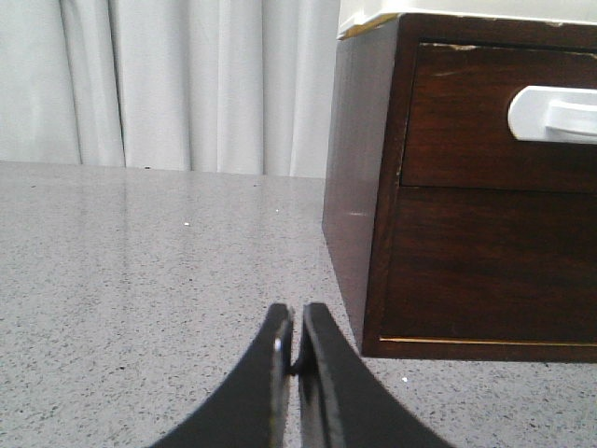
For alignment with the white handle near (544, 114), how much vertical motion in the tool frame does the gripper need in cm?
up 2.9 cm
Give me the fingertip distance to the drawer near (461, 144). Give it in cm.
18.7 cm
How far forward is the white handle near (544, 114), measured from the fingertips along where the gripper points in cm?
15.9 cm
